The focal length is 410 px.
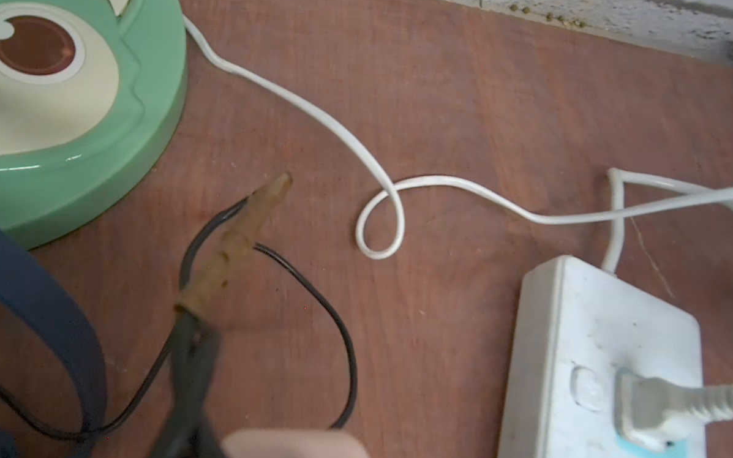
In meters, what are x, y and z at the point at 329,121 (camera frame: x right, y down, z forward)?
(-0.021, -0.053, 0.220)

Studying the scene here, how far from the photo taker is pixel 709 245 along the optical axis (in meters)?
0.308

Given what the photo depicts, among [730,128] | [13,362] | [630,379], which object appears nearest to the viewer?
[13,362]

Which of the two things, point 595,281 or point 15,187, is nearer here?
point 15,187

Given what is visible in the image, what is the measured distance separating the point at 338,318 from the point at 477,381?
7.4cm

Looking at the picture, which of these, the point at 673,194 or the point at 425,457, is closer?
the point at 425,457

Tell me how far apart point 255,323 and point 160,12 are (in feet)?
0.505

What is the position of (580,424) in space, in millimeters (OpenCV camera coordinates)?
(86, 77, 186)

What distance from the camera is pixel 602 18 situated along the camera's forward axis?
1.319 feet

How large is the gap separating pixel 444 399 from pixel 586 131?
0.211m

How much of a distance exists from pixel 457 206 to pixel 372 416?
4.77 inches

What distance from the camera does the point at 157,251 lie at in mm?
175

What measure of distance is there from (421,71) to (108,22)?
188 millimetres

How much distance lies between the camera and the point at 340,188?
0.225 metres

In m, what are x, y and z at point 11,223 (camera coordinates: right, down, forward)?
(-0.140, -0.002, 0.140)

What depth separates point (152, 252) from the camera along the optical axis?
6.86 inches

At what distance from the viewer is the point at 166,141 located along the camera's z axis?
0.634 ft

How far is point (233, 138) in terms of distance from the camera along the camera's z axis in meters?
0.213

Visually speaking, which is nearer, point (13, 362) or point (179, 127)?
point (13, 362)

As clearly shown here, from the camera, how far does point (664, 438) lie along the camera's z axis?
7.32 inches

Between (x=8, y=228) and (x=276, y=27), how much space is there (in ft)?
0.609

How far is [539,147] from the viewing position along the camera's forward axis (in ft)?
0.963

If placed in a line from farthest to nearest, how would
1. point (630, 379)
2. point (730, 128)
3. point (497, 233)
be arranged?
point (730, 128) > point (497, 233) > point (630, 379)
